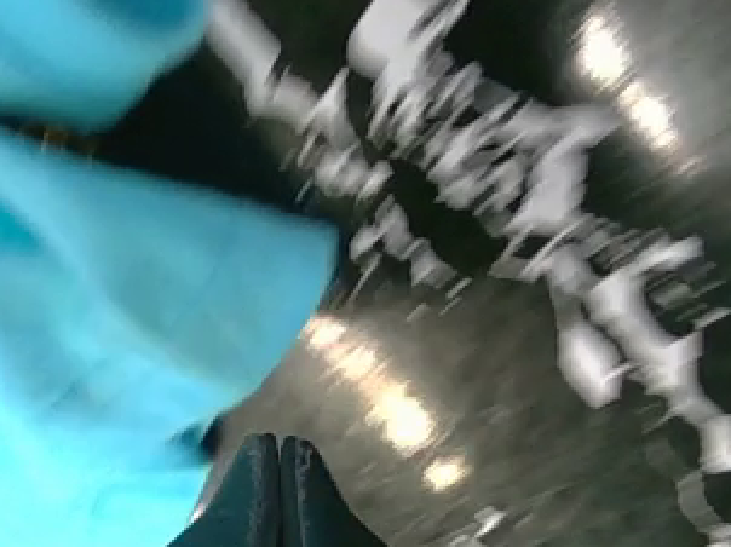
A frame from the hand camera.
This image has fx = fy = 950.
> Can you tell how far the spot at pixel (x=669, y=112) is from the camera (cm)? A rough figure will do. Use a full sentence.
The spot at pixel (x=669, y=112) lies at roughly 15 centimetres from the camera.
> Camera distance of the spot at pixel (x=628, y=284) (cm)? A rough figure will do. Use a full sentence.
The z-distance from the camera to the spot at pixel (x=628, y=284) is 16 centimetres.
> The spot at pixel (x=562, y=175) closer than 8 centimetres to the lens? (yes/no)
no
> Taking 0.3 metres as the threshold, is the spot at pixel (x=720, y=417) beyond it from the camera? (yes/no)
no
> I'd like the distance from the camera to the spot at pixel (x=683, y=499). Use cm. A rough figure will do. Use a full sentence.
Along the camera's viewing axis, the spot at pixel (x=683, y=499) is 18 centimetres out.
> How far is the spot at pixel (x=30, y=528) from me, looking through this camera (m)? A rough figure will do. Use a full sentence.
The spot at pixel (x=30, y=528) lies at roughly 0.19 metres from the camera.
